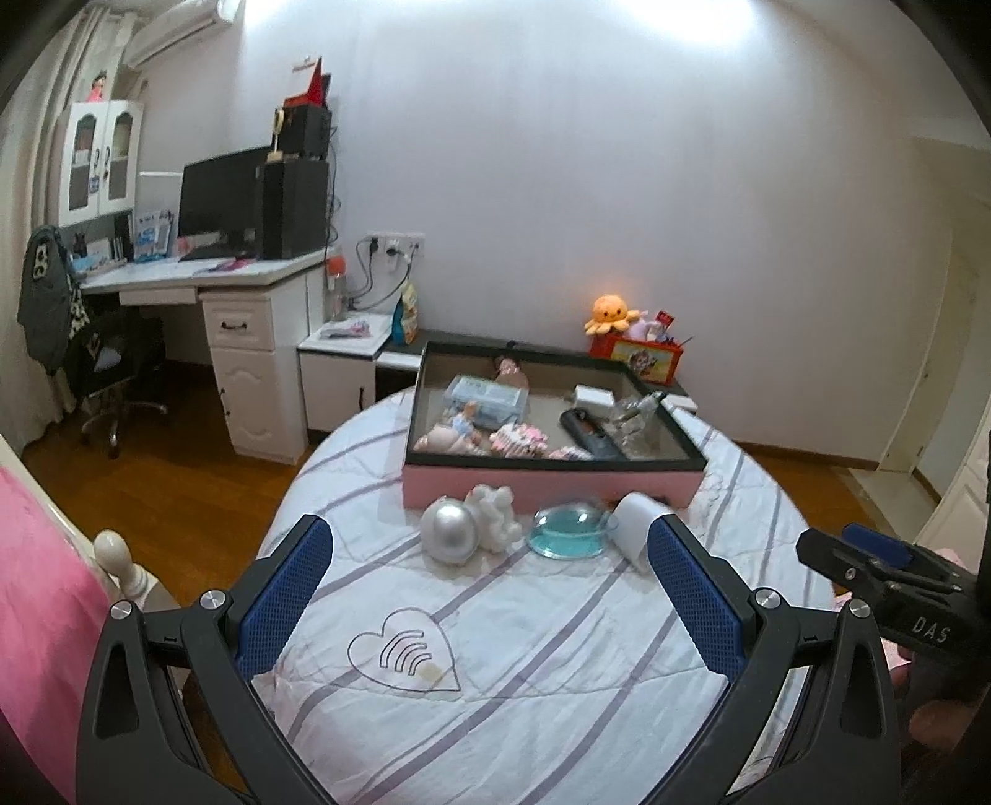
Assuming the axes x forward, y right, z down, what is the location of the silver ball in cm relative to the camera? Answer: (25.4, -2.5, 8.6)
